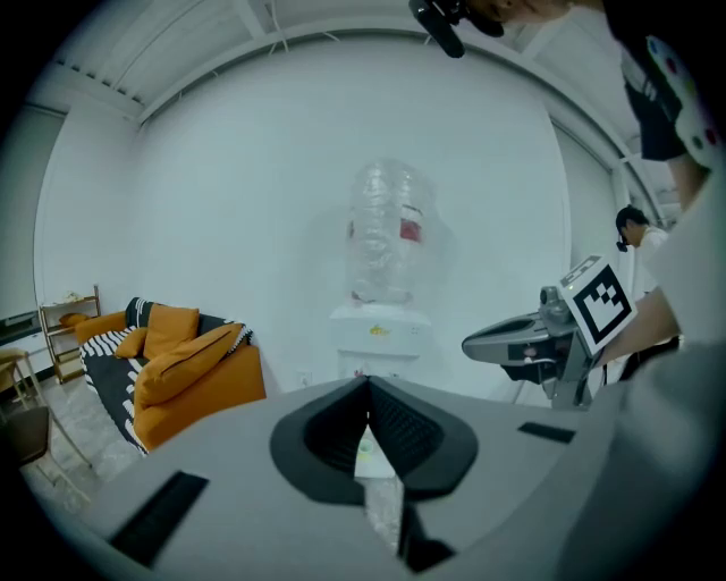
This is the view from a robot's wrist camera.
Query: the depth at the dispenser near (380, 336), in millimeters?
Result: About 467 mm.
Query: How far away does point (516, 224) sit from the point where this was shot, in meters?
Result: I'd say 0.676 m.
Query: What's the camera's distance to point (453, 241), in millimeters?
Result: I'd say 706 mm.
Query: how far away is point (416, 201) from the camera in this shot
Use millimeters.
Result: Roughly 480 mm from the viewpoint.
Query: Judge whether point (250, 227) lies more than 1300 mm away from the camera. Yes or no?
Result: No.
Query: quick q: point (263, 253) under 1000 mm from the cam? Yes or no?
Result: Yes.
